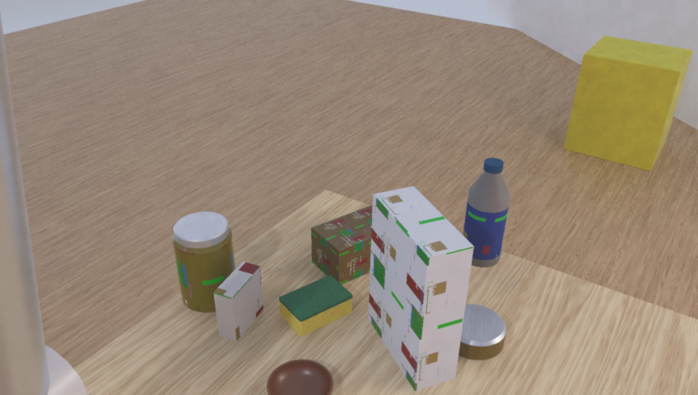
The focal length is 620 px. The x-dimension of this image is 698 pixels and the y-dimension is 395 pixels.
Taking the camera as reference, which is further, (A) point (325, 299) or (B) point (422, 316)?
(A) point (325, 299)

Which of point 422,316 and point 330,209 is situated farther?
point 330,209

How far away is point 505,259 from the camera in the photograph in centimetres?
105.3

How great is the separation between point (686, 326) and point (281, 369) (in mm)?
598

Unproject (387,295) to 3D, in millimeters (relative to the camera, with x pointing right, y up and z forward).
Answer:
(51, -131, 830)

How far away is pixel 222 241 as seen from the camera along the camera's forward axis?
34.77 inches

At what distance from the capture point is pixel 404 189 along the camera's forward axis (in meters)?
0.821

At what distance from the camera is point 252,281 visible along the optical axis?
2.888 feet

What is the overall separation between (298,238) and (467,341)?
1.260 ft

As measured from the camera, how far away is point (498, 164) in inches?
37.91

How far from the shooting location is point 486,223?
38.91 inches

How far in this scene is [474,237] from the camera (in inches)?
39.77

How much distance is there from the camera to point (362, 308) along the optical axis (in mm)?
941

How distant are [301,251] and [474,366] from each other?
0.364m

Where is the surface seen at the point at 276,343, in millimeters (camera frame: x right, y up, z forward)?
(-103, -206, 874)

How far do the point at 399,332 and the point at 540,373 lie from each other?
0.659 feet

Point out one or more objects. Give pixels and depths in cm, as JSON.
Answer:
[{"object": "jar", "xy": [202, 257], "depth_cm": 86.9}, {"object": "bottle", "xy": [487, 214], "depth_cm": 98.0}, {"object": "can", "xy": [481, 333], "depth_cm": 84.6}, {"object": "sponge", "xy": [315, 304], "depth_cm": 89.4}]

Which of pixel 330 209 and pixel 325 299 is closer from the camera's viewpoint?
pixel 325 299
